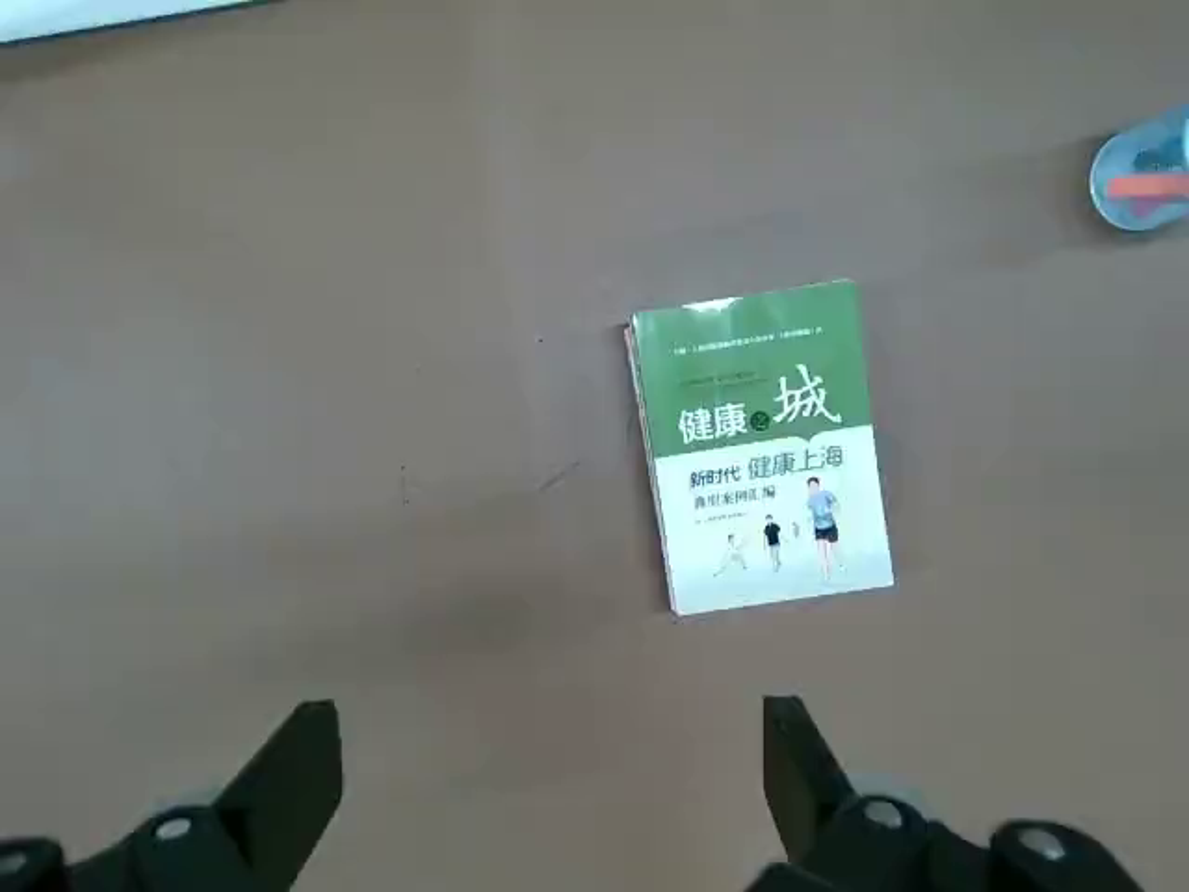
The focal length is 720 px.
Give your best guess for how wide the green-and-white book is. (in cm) about 17.9 cm
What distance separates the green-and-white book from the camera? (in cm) about 55.9 cm
